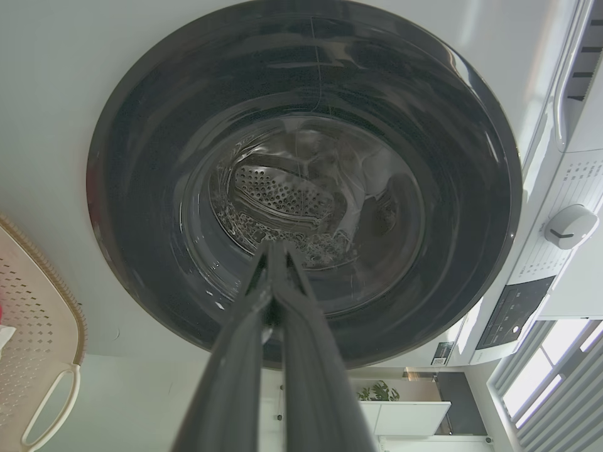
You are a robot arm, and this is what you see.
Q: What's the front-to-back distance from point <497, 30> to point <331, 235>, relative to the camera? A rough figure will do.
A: Estimated 16 cm.
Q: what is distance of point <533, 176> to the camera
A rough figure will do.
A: Roughly 37 cm.
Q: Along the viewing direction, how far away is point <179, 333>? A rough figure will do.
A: I'd estimate 45 cm.
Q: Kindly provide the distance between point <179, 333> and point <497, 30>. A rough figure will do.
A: It's about 52 cm.
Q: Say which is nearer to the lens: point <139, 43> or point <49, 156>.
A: Point <139, 43> is closer to the camera.
